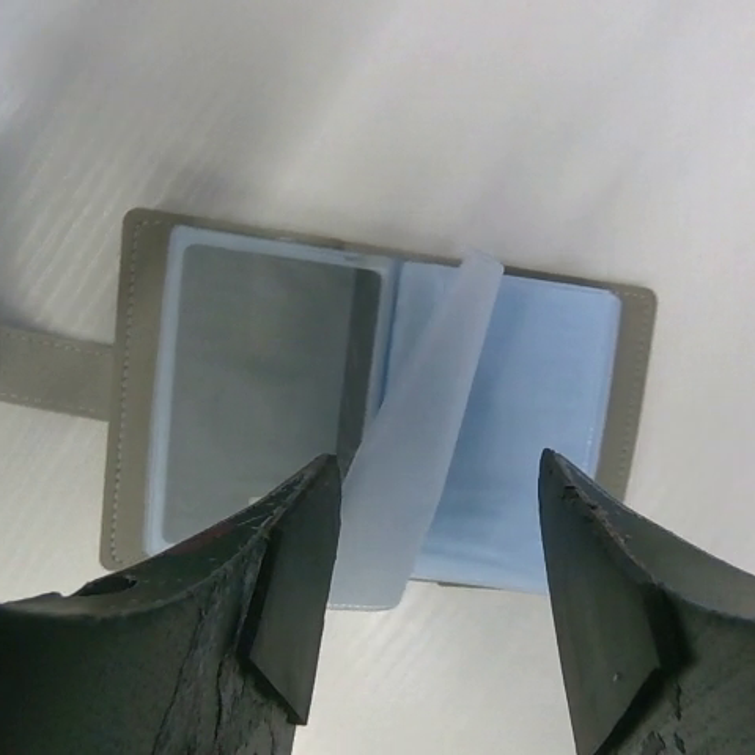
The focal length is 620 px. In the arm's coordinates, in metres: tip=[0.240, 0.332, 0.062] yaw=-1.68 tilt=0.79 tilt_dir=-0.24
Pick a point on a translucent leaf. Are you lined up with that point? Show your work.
Translucent leaf: at (417, 456)
Going straight down, the gripper lands at: (428, 443)
Gap right in the picture ≈ -0.004 m
Gap up in the picture ≈ -0.004 m
Picture right, in the arm's axes = (cos(yaw), sin(yaw)) = (cos(-1.68), sin(-1.68)) = (-0.109, -0.994)
Picture up, in the arm's axes = (-sin(yaw), cos(yaw)) = (0.994, -0.109)
Move = gap right × picture right + gap up × picture up = -0.004 × (-0.109, -0.994) + (-0.004) × (0.994, -0.109) = (-0.004, 0.004) m
Target = tip + move = (0.240, 0.332) + (-0.004, 0.004) = (0.236, 0.336) m
Distance to move = √((-0.004)² + 0.004²) = 0.006 m
Lined up (within 0.02 m)? 0.006 < 0.02, so yes
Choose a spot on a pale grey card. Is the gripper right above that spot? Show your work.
Pale grey card: at (268, 394)
Going straight down, the gripper lands at: (428, 443)
Gap right in the picture ≈ -0.046 m
Gap up in the picture ≈ 0.013 m
Picture right, in the arm's axes = (cos(yaw), sin(yaw)) = (cos(-1.68), sin(-1.68)) = (-0.109, -0.994)
Picture up, in the arm's axes = (-sin(yaw), cos(yaw)) = (0.994, -0.109)
Move = gap right × picture right + gap up × picture up = -0.046 × (-0.109, -0.994) + 0.013 × (0.994, -0.109) = (0.018, 0.044) m
Target = tip + move = (0.240, 0.332) + (0.018, 0.044) = (0.258, 0.376) m
Distance to move = √(0.018² + 0.044²) = 0.048 m
Lined up (within 0.02 m)? 0.048 ≥ 0.02, so no
